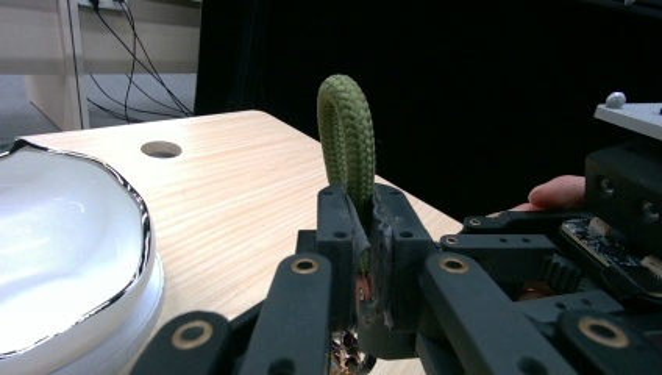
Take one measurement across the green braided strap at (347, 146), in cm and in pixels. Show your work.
Physical size ≈ 4.1 cm
Opposite edges: (338, 76), (357, 212)
Size in pixels = √((357 - 338)² + (212 - 76)²) = 137 px
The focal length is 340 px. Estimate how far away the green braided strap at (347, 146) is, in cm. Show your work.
Distance from the camera = focal length · physical size / size in pixels = 340 · 4.1 / 137 = 10.2 cm
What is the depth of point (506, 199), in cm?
91.1
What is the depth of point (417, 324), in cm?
8.1
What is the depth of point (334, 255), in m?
0.08
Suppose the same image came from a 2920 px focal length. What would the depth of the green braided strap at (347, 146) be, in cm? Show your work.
Distance from the camera = focal length · physical size / size in pixels = 2920 · 4.1 / 137 = 87.4 cm
